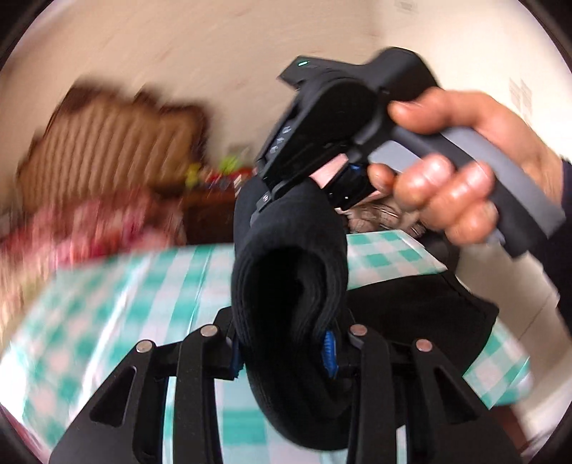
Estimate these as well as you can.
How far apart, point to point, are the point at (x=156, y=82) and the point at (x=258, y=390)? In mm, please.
~1668 millimeters
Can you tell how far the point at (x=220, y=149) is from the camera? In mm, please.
~1349 millimeters
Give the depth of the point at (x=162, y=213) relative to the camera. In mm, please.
~1076 millimeters
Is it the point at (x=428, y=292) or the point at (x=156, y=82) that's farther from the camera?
the point at (x=156, y=82)
